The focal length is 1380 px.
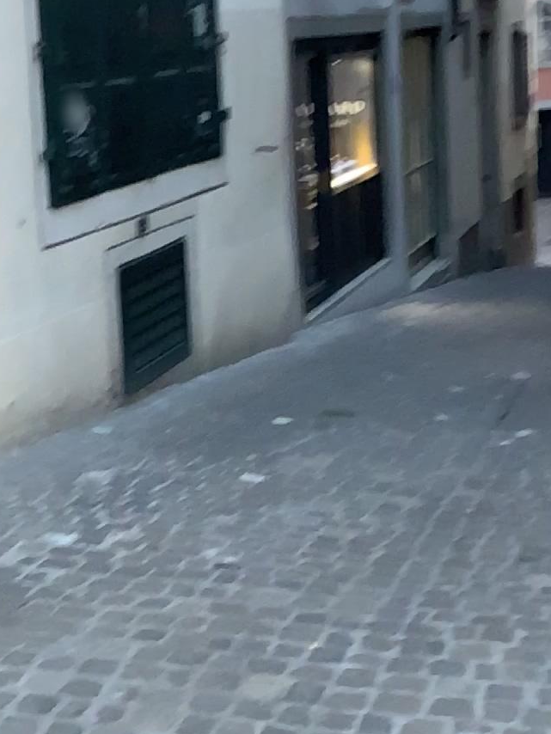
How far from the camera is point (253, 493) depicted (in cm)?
474

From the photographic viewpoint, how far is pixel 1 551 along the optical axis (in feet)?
13.4

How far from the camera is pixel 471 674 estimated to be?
3.23 meters

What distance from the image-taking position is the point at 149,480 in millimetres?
4878

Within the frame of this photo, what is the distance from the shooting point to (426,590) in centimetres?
379

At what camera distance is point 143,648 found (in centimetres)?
339
